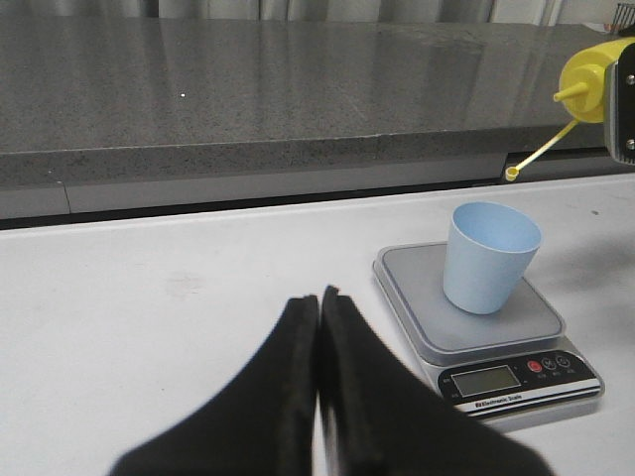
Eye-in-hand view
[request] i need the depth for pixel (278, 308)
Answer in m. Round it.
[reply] About 0.48 meters
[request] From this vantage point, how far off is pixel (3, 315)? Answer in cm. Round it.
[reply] About 45 centimeters
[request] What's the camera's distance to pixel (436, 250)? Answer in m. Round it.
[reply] About 0.52 meters
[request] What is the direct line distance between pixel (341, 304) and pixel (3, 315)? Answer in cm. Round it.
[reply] About 45 centimeters
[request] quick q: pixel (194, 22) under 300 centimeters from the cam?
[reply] Yes
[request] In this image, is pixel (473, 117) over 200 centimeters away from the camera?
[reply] No
